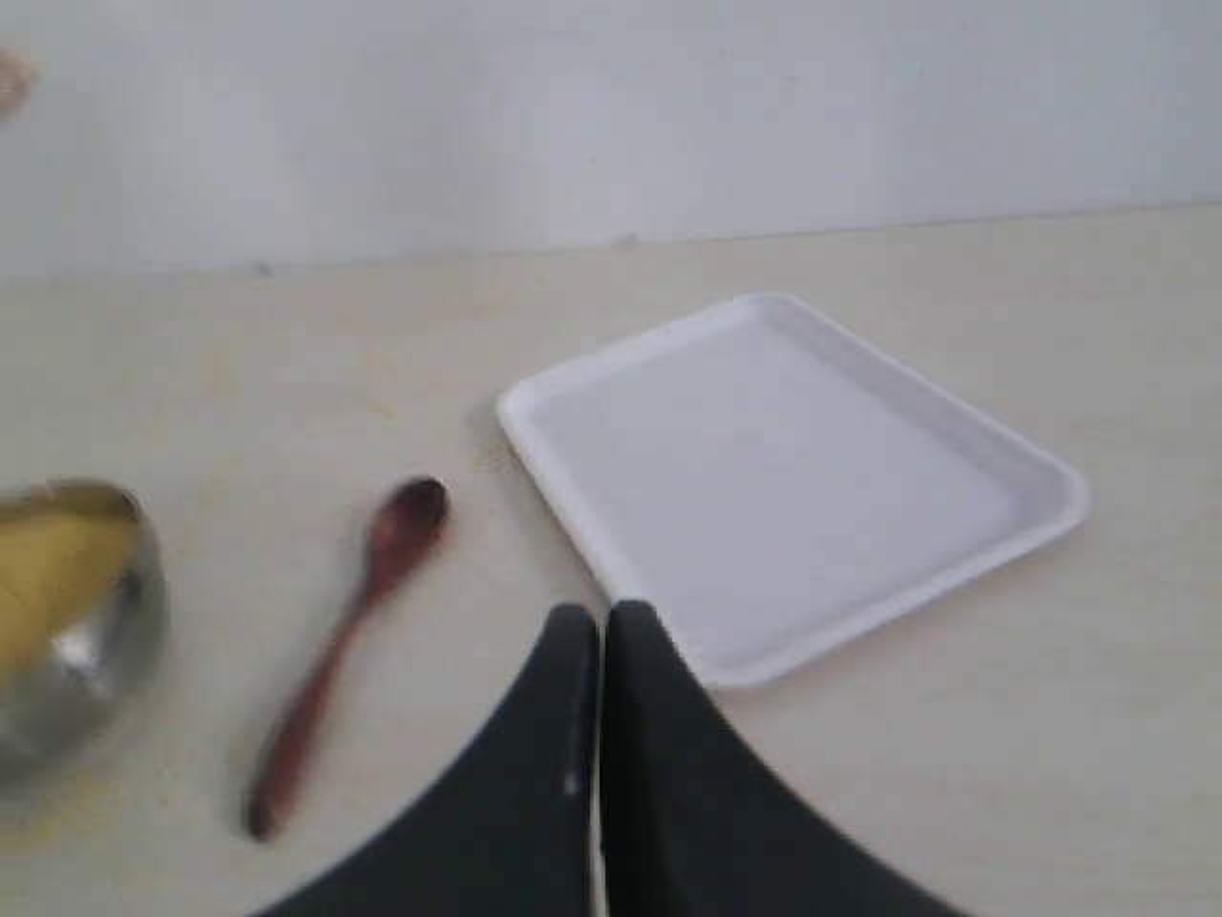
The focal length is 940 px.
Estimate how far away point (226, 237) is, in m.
0.796
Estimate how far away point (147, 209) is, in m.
0.798
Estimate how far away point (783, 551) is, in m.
0.405
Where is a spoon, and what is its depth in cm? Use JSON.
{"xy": [409, 524], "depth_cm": 45.8}
